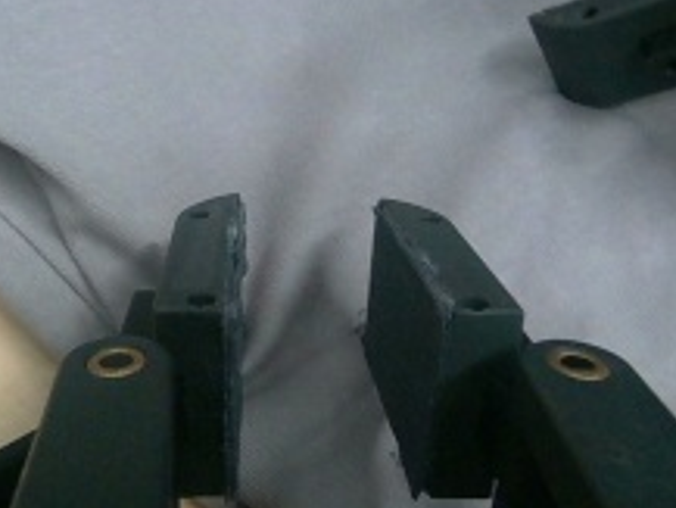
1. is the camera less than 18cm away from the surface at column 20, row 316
yep
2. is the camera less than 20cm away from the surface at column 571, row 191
yep
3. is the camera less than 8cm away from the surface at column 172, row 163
nope
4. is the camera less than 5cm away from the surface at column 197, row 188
nope
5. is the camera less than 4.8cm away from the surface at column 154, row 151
nope
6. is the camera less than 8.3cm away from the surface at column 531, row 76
nope
